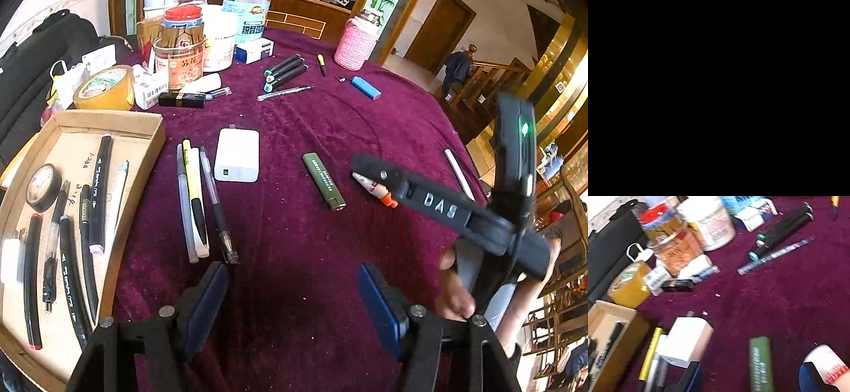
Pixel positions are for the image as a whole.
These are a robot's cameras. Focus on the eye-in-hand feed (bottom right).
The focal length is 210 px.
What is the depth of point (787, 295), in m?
0.253
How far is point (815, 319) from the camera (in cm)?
21.7
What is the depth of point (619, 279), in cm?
40.7
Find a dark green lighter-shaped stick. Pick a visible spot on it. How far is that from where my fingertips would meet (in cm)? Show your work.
Where the fingertips would meet: pixel (752, 368), depth ~ 12.9 cm
Dark green lighter-shaped stick: pixel (762, 376), depth ~ 18.4 cm
Ahead = object depth - fingertip depth = 18.4 - 12.9 = 5.5 cm
Right of the fingertips ~ 0.9 cm
Down from the fingertips ~ 2.3 cm
Distance = sqrt(ahead**2 + right**2 + down**2) = sqrt(5.5**2 + 0.9**2 + 2.3**2) = 6.0 cm
